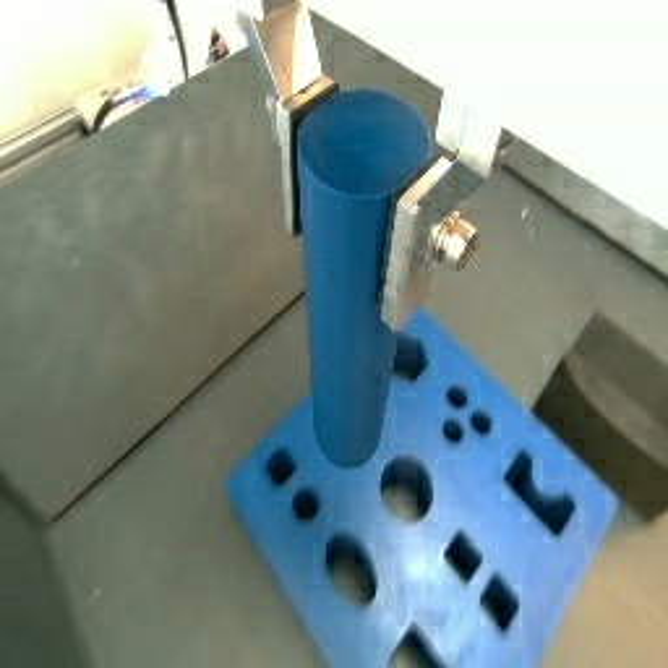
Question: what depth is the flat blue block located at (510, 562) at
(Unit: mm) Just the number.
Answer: 306

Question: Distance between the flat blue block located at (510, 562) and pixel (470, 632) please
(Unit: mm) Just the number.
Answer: 51

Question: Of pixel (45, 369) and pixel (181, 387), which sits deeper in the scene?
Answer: pixel (181, 387)

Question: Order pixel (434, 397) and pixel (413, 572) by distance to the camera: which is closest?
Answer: pixel (413, 572)

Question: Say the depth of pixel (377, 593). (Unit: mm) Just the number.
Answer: 300

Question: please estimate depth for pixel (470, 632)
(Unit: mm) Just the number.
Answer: 286

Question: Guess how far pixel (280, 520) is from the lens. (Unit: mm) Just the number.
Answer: 326

